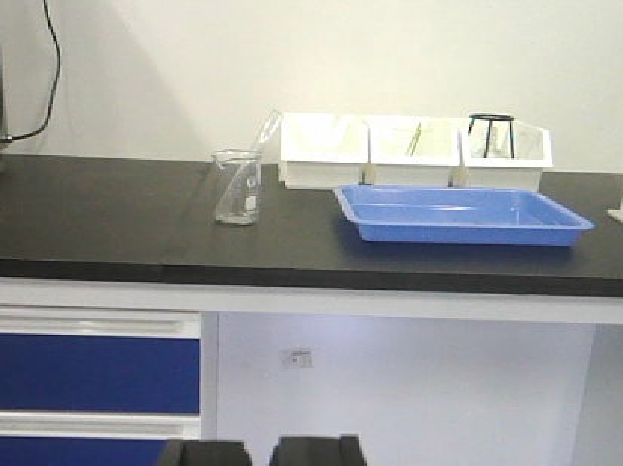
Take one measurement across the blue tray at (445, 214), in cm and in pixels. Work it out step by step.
Actual span ≈ 32.5 cm
Edge pixels: (344, 212), (583, 219)
Span in the image = sqrt((583 - 344)^2 + (219 - 212)^2) = 239 px
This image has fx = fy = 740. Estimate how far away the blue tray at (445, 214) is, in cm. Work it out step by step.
Distance = focal length * actual span / span in the image = 740 * 32.5 / 239 = 100.6 cm
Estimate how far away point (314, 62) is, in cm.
151.5
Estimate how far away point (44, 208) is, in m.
1.14
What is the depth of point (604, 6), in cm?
146.6
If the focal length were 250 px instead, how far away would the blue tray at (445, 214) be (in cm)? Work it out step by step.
Distance = focal length * actual span / span in the image = 250 * 32.5 / 239 = 34.0 cm
